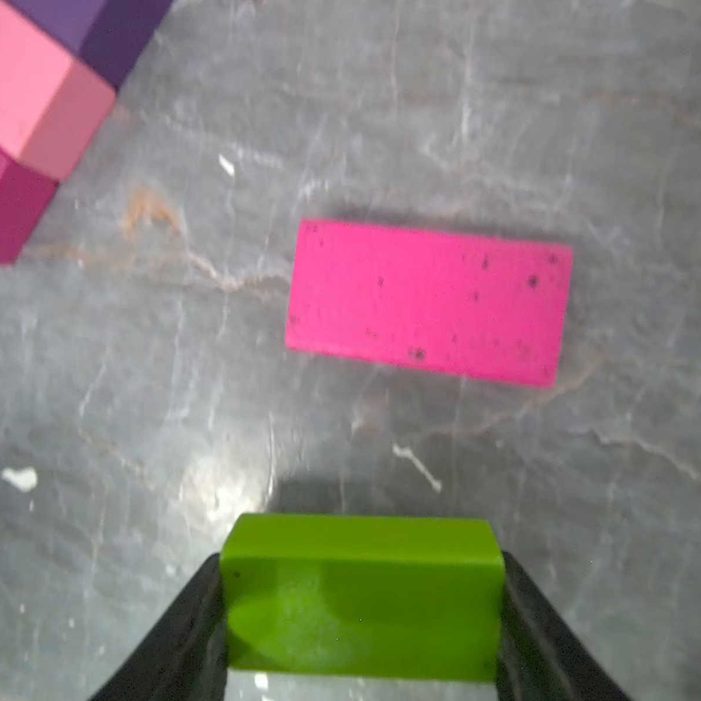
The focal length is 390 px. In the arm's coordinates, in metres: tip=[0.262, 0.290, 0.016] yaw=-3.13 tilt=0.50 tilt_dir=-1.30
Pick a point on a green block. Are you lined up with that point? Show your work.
Green block: pixel (363, 594)
Spot straight below the gripper: (361, 572)
Gap right in the image ≈ 0.002 m
Gap up in the image ≈ 0.002 m
Image right, in the arm's axes = (cos(yaw), sin(yaw)) = (cos(-3.13), sin(-3.13)) = (-1.000, -0.012)
Image up, in the arm's axes = (-sin(yaw), cos(yaw)) = (0.012, -1.000)
Move = gap right × image right + gap up × image up = 0.002 × (-1.000, -0.012) + 0.002 × (0.012, -1.000) = (-0.002, -0.002) m
Target = tip + move = (0.262, 0.290) + (-0.002, -0.002) = (0.260, 0.288) m
Length of the move = √((-0.002)² + (-0.002)²) = 0.003 m
Lined up (within 0.02 m)? 0.003 < 0.02, so yes
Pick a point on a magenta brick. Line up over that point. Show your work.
Magenta brick: pixel (430, 302)
Spot straight below the gripper: (361, 572)
Gap right in the image ≈ 0.017 m
Gap up in the image ≈ 0.061 m
Image right, in the arm's axes = (cos(yaw), sin(yaw)) = (cos(-3.13), sin(-3.13)) = (-1.000, -0.012)
Image up, in the arm's axes = (-sin(yaw), cos(yaw)) = (0.012, -1.000)
Move = gap right × image right + gap up × image up = 0.017 × (-1.000, -0.012) + 0.061 × (0.012, -1.000) = (-0.016, -0.061) m
Target = tip + move = (0.262, 0.290) + (-0.016, -0.061) = (0.246, 0.229) m
Length of the move = √((-0.016)² + (-0.061)²) = 0.063 m
Lined up before moving (within 0.02 m)? 0.063 ≥ 0.02, so no
